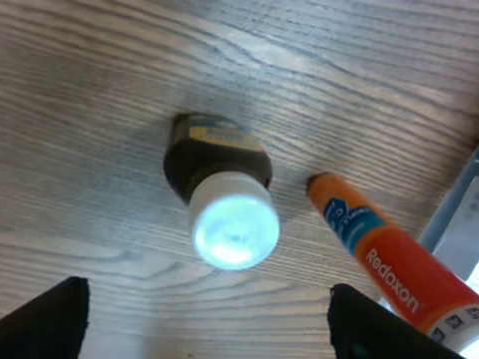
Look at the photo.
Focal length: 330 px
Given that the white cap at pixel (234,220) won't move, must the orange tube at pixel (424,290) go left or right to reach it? Left
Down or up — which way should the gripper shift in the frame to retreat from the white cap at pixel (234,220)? Down
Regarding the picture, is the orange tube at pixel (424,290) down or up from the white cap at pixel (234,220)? Down
